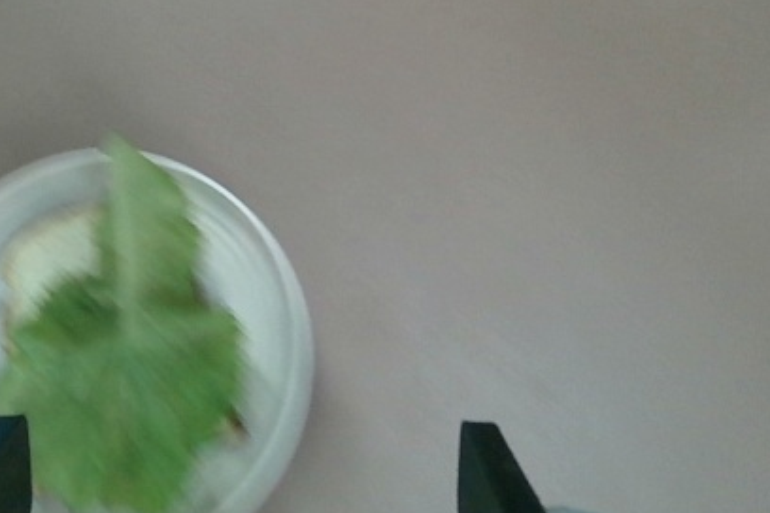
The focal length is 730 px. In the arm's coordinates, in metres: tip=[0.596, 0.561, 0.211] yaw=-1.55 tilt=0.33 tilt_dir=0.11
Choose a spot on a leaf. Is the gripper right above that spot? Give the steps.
Leaf: pixel (125, 368)
Where the gripper would land: (287, 382)
Offset right in the picture ≈ -0.074 m
Offset up in the picture ≈ 0.009 m
Picture right, in the arm's axes = (cos(yaw), sin(yaw)) = (cos(-1.55), sin(-1.55)) = (0.021, -1.000)
Picture up, in the arm's axes = (-sin(yaw), cos(yaw)) = (1.000, 0.021)
Move = offset right · picture right + offset up · picture up = -0.074 · (0.021, -1.000) + 0.009 · (1.000, 0.021) = (0.007, 0.074) m
Target = tip + move = (0.596, 0.561) + (0.007, 0.074) = (0.603, 0.635) m
Distance to move = √(0.007² + 0.074²) = 0.074 m
Lined up (within 0.02 m)? 0.074 ≥ 0.02, so no
